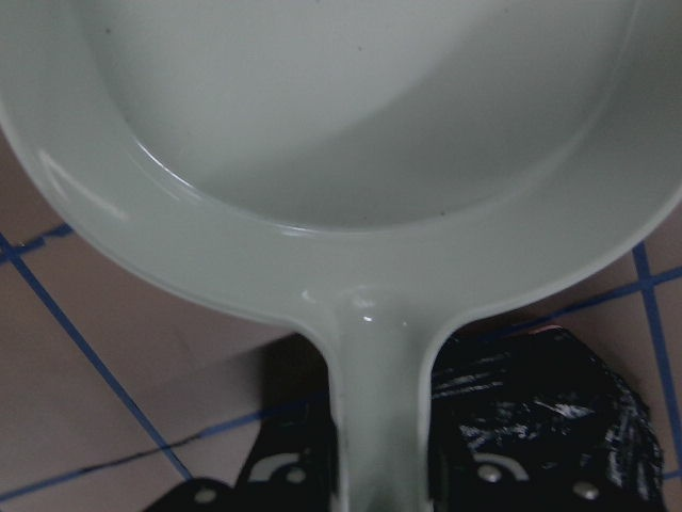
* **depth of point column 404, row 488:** 14.3cm
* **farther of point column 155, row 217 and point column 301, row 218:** point column 301, row 218
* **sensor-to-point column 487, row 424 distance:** 35.1cm
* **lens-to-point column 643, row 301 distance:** 41.4cm
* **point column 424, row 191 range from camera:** 18.9cm
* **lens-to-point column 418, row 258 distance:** 17.0cm
